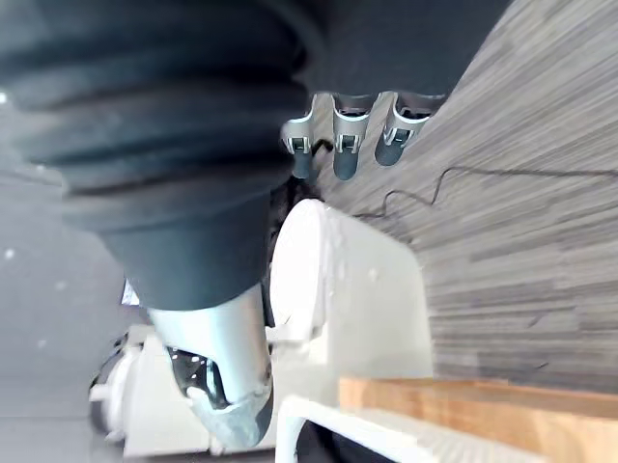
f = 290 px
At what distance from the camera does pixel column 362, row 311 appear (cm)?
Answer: 74.7 centimetres
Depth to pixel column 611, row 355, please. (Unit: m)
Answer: 0.515 metres
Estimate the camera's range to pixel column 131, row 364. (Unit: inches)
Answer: 20.5 inches
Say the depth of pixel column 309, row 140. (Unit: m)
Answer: 0.140 metres
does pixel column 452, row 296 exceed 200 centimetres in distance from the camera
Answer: no
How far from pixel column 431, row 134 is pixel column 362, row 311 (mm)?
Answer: 682 millimetres
